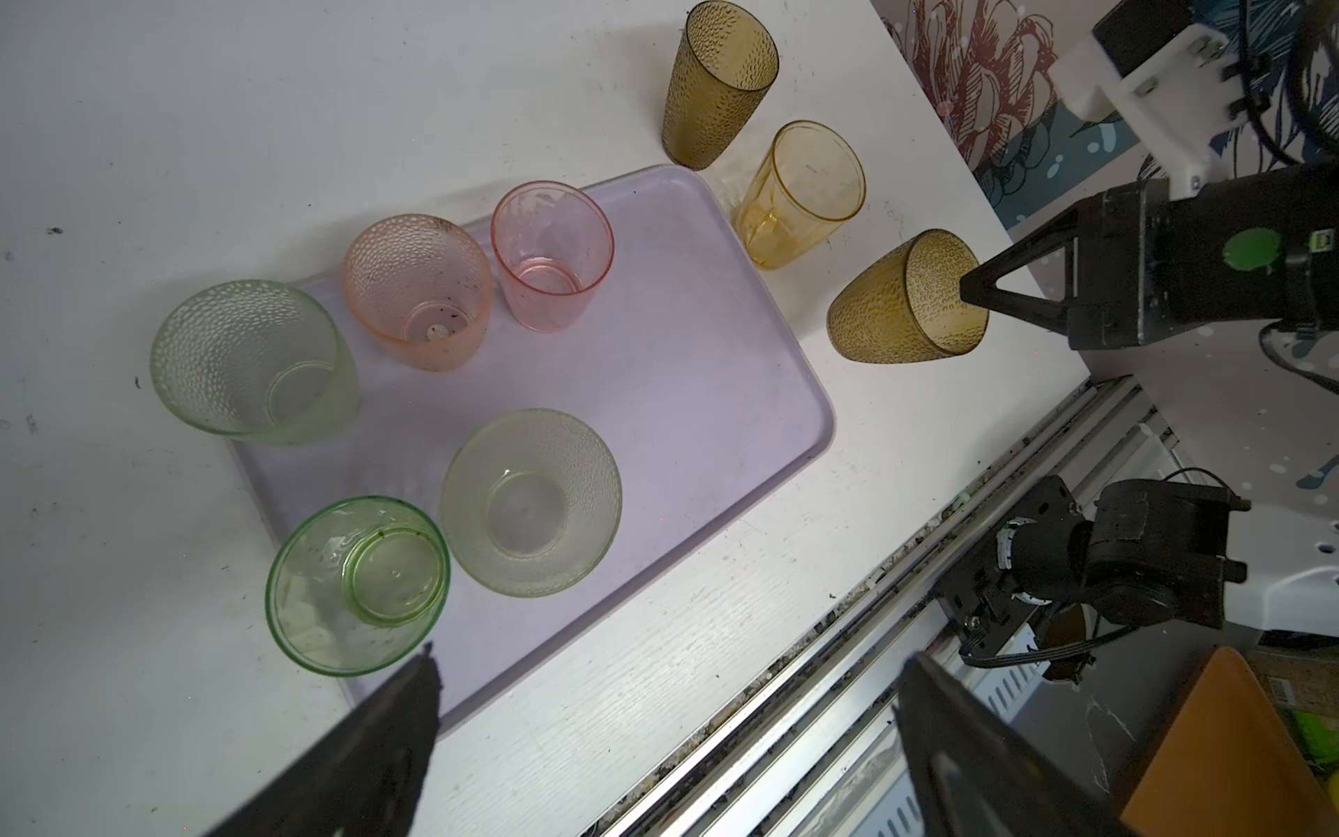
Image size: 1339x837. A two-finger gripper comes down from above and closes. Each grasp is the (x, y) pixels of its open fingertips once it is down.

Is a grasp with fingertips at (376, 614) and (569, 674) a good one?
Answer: No

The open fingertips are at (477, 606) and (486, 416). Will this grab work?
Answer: Yes

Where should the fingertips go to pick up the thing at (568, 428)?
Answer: [[436, 544], [623, 518]]

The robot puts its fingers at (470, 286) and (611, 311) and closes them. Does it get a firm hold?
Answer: No

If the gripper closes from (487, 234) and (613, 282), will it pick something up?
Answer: Yes

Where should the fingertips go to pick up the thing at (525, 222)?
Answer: [[478, 246], [617, 279]]

